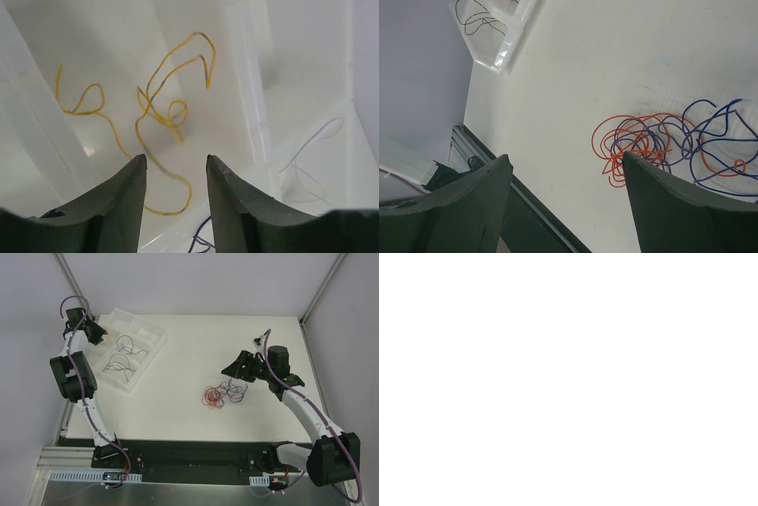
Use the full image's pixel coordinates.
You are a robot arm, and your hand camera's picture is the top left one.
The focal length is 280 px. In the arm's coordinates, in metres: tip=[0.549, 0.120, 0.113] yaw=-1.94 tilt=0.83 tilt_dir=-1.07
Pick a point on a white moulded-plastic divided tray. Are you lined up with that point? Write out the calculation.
White moulded-plastic divided tray: at (247, 60)
Going straight down, the gripper lands at: (113, 123)
Error right in the picture: about 0.060 m
Error up in the picture: about 0.050 m
Picture right, in the arm's axes = (cos(yaw), sin(yaw)) = (cos(-1.94), sin(-1.94)) = (-0.361, -0.933)
Picture up, in the arm's axes = (-sin(yaw), cos(yaw)) = (0.933, -0.361)
Move = error right * picture right + error up * picture up = 0.060 * (-0.361, -0.933) + 0.050 * (0.933, -0.361) = (0.025, -0.074) m
Target = tip + move = (0.549, 0.120) + (0.025, -0.074) = (0.574, 0.046) m
Length of the move = sqrt(0.025^2 + (-0.074)^2) = 0.078 m
Lined up (within 0.02 m)? 0.078 >= 0.02, so no
